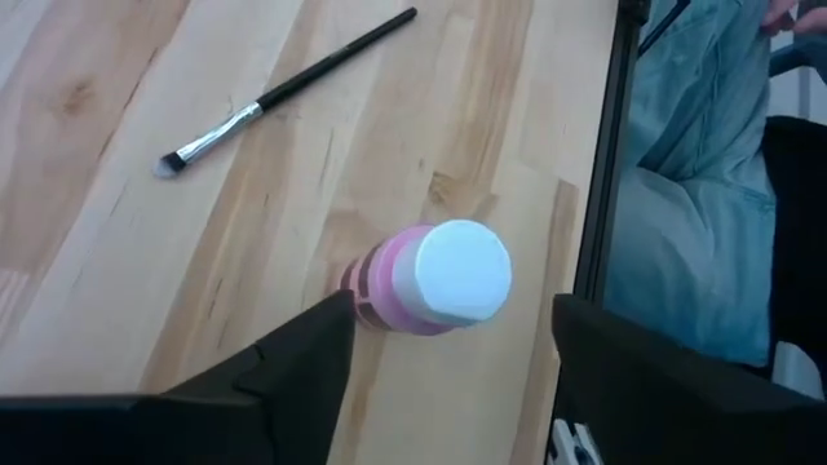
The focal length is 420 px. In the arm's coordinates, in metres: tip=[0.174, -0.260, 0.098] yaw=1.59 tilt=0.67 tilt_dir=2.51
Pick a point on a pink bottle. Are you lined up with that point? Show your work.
Pink bottle: at (427, 277)
Where the gripper would land if it went straight down: (455, 309)
Error right in the image: about -0.005 m
Error up in the image: about 0.009 m
Image right, in the arm's axes = (cos(yaw), sin(yaw)) = (cos(1.59), sin(1.59)) = (-0.019, 1.000)
Image up, in the arm's axes = (-sin(yaw), cos(yaw)) = (-1.000, -0.019)
Move = error right * image right + error up * image up = -0.005 * (-0.019, 1.000) + 0.009 * (-1.000, -0.019) = (-0.009, -0.005) m
New position = tip + move = (0.174, -0.260) + (-0.009, -0.005) = (0.165, -0.265) m
Length of the move = sqrt((-0.009)^2 + (-0.005)^2) = 0.010 m
Lined up (within 0.02 m)? 0.010 < 0.02, so yes
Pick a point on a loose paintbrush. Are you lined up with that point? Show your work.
Loose paintbrush: at (286, 91)
Where the gripper would land if it went straight down: (455, 309)
Error right in the image: about -0.034 m
Error up in the image: about 0.100 m
Image right, in the arm's axes = (cos(yaw), sin(yaw)) = (cos(1.59), sin(1.59)) = (-0.019, 1.000)
Image up, in the arm's axes = (-sin(yaw), cos(yaw)) = (-1.000, -0.019)
Move = error right * image right + error up * image up = -0.034 * (-0.019, 1.000) + 0.100 * (-1.000, -0.019) = (-0.099, -0.036) m
New position = tip + move = (0.174, -0.260) + (-0.099, -0.036) = (0.075, -0.296) m
Length of the move = sqrt((-0.099)^2 + (-0.036)^2) = 0.105 m
Lined up (within 0.02 m)? 0.105 >= 0.02, so no
